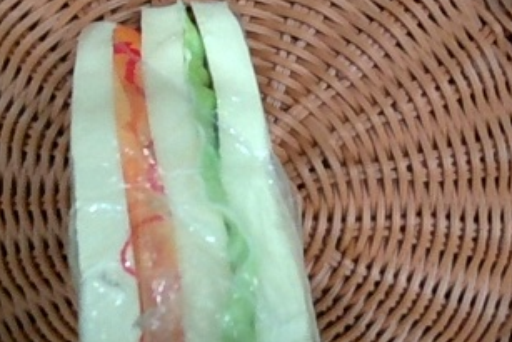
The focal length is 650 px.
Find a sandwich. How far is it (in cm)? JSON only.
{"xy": [195, 306], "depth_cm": 13.5}
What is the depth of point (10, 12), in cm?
21.0
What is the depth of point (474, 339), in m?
0.223
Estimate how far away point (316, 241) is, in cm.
21.8
